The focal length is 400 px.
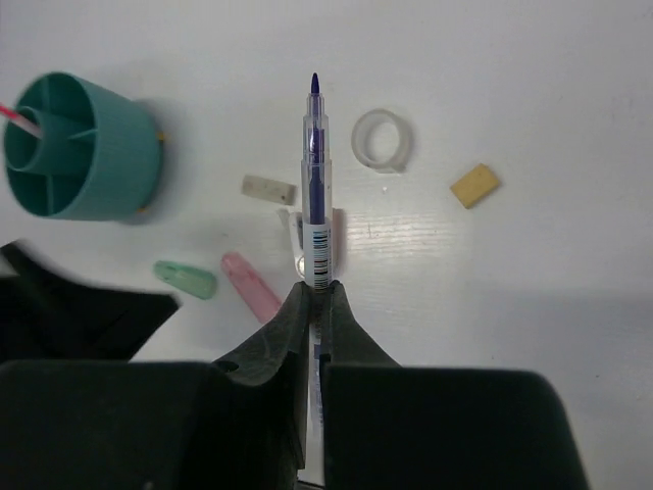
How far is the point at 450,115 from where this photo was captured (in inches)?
13.38

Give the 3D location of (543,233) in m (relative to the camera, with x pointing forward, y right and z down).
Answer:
(0.311, 0.162, -0.007)

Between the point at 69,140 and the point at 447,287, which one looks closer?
the point at 447,287

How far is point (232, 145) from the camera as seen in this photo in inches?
16.79

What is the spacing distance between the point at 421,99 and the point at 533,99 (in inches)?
3.50

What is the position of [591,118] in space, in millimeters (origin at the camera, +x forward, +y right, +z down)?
(300, 194, -93)

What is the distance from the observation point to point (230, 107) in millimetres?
429

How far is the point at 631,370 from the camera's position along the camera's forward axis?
28.7 cm

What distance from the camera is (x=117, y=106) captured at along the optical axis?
15.82 inches

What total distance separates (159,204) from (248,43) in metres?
0.21

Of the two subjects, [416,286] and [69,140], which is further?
[69,140]

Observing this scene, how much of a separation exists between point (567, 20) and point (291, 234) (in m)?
0.29

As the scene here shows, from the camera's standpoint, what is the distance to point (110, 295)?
0.878ft

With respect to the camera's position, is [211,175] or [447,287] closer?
[447,287]

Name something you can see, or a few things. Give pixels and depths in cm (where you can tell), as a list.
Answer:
- teal cup [97,162]: 37.3 cm
- thin pen [317,174]: 13.5 cm
- tan block [473,184]: 32.1 cm
- tape ring [382,139]

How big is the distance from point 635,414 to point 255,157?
388 mm

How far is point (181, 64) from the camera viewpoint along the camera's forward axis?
17.97 inches

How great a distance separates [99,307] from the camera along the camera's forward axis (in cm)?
26.0
